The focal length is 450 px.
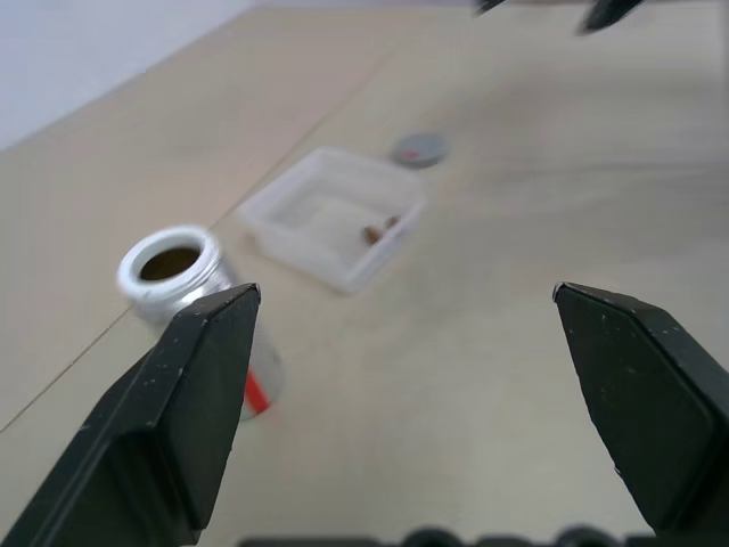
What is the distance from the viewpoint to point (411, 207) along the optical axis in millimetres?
345

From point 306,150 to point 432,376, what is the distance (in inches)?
10.87

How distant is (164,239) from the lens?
0.21 metres

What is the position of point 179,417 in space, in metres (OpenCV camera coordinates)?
(-0.026, 0.020, 0.062)

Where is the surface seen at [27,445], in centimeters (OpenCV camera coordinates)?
(-19.6, 9.8, 25.4)

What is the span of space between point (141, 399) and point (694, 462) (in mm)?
76

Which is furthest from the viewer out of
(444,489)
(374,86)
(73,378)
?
(374,86)

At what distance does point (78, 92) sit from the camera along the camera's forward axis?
60.5cm

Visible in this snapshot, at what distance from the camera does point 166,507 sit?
0.06 meters

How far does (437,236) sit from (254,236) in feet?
0.47

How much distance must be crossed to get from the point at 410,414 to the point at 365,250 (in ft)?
0.43

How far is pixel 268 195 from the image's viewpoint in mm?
363

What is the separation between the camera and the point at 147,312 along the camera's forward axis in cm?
19.8

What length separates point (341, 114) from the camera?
0.48 metres

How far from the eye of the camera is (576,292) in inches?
3.69

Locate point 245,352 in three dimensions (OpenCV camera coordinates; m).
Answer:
(-0.026, 0.016, 0.094)

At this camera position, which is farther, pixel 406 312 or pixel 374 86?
pixel 374 86

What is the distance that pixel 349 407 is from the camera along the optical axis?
9.62 inches

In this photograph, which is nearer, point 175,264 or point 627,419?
point 627,419

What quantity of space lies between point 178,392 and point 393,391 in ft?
0.64

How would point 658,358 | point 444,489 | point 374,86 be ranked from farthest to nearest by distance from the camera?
point 374,86 → point 444,489 → point 658,358

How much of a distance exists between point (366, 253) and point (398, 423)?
0.13m

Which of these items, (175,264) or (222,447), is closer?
(222,447)
